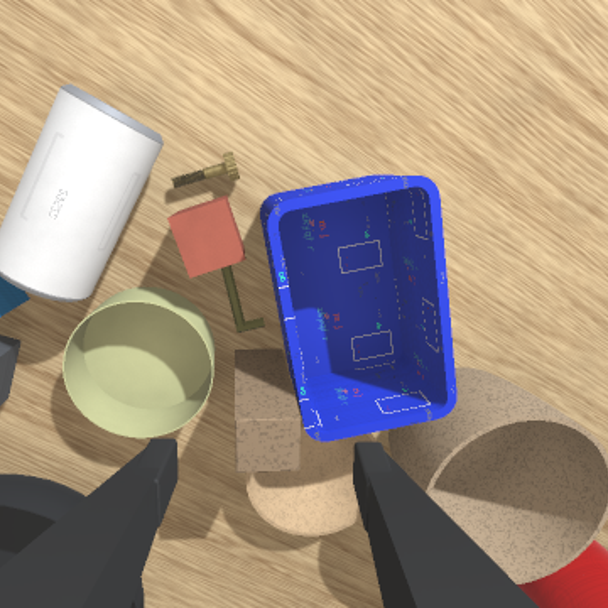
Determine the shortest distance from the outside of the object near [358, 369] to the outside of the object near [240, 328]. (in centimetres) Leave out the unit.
1.2

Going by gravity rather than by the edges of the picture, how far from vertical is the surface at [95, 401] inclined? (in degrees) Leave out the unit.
1

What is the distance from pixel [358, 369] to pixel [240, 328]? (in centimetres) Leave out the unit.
10.1

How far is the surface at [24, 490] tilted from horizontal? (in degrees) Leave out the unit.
81

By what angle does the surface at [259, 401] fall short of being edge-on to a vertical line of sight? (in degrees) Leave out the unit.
0

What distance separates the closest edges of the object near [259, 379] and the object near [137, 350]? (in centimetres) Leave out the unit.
1.5

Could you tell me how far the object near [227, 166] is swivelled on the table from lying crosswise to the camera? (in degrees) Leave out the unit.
14

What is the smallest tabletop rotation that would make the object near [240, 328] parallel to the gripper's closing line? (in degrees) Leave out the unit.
77

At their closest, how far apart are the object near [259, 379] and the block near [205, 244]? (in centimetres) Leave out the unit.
7.5

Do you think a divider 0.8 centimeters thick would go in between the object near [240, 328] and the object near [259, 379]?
yes

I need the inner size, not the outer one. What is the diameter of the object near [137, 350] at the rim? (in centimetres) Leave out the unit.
10.0

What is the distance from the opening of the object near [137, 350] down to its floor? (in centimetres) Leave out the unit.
4.0

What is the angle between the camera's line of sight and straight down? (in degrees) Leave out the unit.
17

